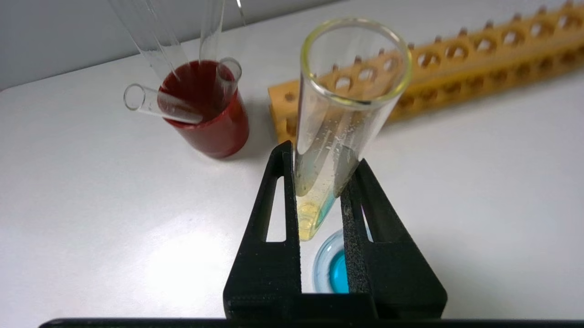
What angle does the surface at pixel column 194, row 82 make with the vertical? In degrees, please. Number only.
27
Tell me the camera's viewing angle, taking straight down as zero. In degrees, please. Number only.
21
